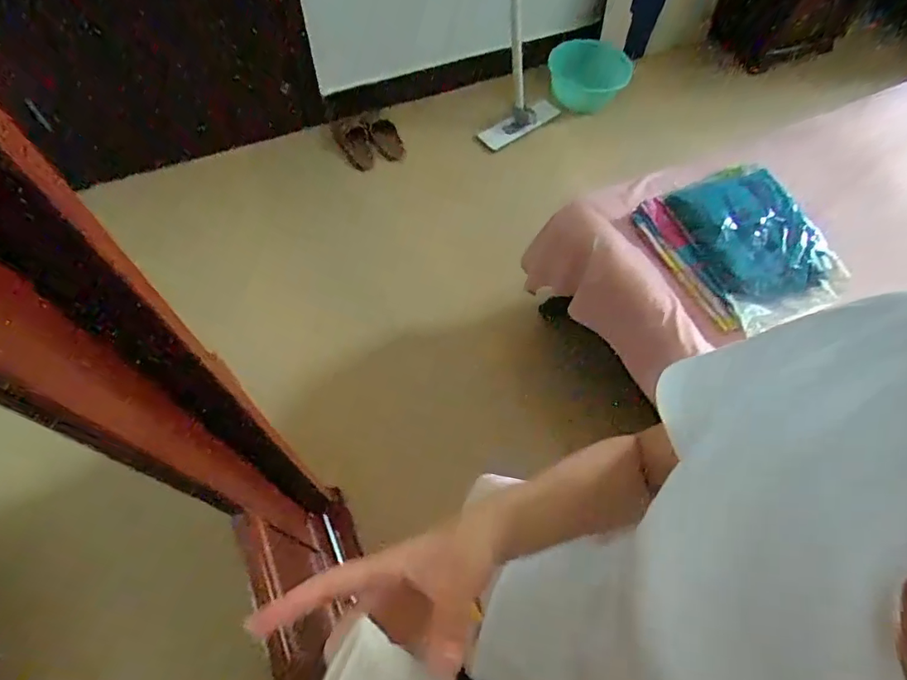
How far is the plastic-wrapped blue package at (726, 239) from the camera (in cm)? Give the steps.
Opposite edges: (690, 183), (799, 317)
Real span: about 35.7 cm
Span in pixels = sqrt((799 - 690)^2 + (317 - 183)^2) = 173 px
Focal length: about 520 px
Depth = focal length * real span / span in pixels = 520 * 35.7 / 173 = 107.3 cm
